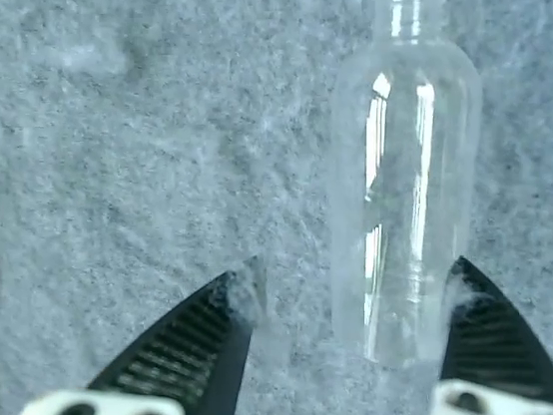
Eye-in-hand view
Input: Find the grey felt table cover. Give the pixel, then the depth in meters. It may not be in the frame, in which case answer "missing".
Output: (111, 164), 0.176m
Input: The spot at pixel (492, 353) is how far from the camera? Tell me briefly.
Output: From where the picture was taken, the spot at pixel (492, 353) is about 0.089m away.
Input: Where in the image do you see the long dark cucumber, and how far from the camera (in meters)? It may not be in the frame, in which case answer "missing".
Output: missing
